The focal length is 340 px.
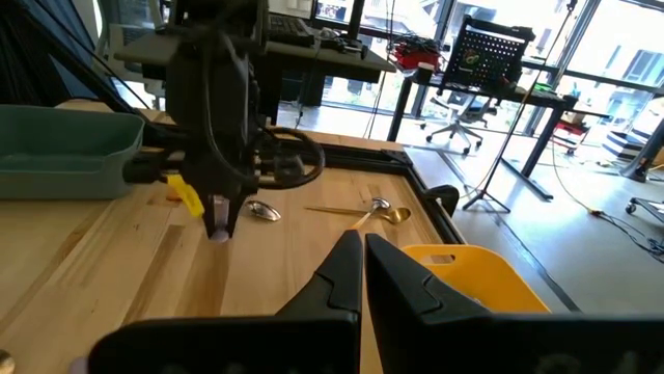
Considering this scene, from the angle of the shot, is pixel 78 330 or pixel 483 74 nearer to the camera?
pixel 78 330

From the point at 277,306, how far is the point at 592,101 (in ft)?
15.94

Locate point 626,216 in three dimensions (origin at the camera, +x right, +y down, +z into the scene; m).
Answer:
(2.452, 0.246, 2.829)

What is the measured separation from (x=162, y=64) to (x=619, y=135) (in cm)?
496.5

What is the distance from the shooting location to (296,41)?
1.01 metres

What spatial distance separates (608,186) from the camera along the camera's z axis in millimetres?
3355

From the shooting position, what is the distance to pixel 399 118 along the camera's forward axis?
9.205 ft

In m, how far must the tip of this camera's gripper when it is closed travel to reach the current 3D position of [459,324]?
0.06

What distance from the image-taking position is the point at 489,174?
8.852 ft

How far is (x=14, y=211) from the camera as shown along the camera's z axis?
41.5cm

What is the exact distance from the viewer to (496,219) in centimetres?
239.2

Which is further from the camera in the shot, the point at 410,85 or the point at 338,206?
the point at 410,85

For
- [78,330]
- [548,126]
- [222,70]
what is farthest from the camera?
[548,126]

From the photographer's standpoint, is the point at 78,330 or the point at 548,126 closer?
the point at 78,330

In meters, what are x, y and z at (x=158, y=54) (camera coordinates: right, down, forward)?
(-0.495, -0.367, 0.923)

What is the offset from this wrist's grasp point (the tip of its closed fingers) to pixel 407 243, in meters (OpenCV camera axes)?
(0.097, 0.068, 0.410)

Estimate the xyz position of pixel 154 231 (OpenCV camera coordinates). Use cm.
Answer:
(-23.8, 5.6, 43.5)

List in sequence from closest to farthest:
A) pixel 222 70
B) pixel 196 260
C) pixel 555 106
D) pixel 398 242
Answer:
pixel 222 70, pixel 196 260, pixel 398 242, pixel 555 106

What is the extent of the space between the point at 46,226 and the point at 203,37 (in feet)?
1.11

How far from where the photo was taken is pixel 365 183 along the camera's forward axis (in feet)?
2.17

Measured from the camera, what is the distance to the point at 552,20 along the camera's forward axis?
331.9 centimetres

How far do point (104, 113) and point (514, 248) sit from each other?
7.294 ft

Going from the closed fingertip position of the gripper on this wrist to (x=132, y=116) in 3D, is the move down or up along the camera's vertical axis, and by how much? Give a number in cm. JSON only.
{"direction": "up", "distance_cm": 13.2}

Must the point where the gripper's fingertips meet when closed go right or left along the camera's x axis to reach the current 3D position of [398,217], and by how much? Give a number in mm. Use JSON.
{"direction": "right", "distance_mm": 92}

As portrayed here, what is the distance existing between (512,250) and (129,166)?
86.84 inches

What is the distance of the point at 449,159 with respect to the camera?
3.19m

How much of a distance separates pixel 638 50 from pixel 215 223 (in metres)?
5.11
